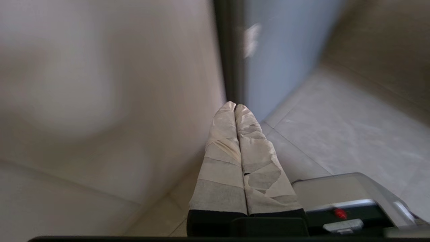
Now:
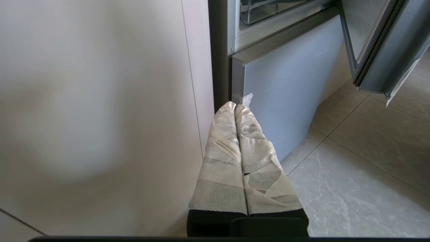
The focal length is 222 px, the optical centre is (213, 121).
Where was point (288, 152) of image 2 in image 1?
[296, 84]
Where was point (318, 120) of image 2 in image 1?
[330, 45]
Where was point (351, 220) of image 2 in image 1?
[357, 145]
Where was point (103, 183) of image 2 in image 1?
[115, 135]
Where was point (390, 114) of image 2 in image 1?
[412, 30]
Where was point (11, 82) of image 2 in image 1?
out of view
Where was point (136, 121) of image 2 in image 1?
[134, 72]
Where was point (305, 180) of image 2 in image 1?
[314, 110]
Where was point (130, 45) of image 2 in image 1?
out of view
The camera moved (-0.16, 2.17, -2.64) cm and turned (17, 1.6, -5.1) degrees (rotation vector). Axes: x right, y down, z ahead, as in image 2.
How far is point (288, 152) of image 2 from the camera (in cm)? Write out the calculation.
Match in image 1: (296, 84)
Lens distortion: small
With the camera's turn undone = (296, 84) rotated by (-17, -1.6, 5.1) degrees = (289, 158)
Parallax in y = 158 - 152 = 6 px, too small to triangulate
Estimated depth ≈ 120.8 cm
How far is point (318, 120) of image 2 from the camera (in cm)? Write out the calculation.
Match in image 1: (330, 45)
Lens distortion: small
With the camera's turn undone = (330, 45) rotated by (-17, -1.6, 5.1) degrees = (320, 124)
Parallax in y = 124 - 120 = 4 px, too small to triangulate
Estimated depth ≈ 145.8 cm
